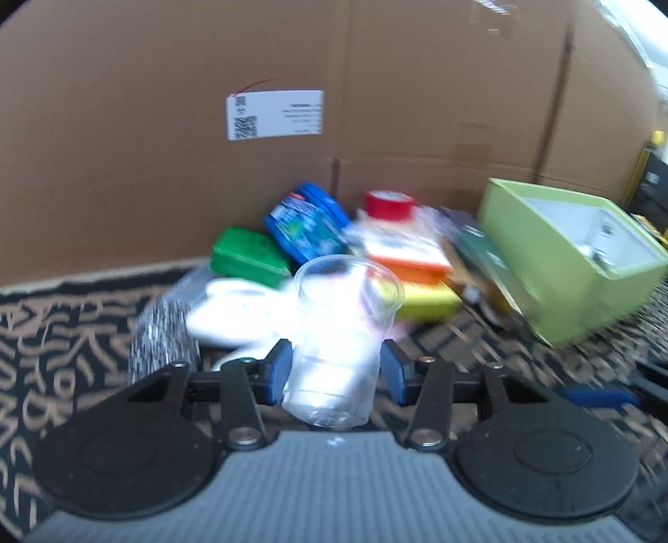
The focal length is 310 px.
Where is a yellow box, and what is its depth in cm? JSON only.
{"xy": [430, 303], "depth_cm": 22.4}
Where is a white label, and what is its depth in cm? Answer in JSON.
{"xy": [276, 114], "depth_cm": 23.5}
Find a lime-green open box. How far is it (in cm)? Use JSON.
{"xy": [585, 259], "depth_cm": 18.5}
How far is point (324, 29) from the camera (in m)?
0.199
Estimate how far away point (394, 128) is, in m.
0.281
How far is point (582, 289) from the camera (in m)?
0.190
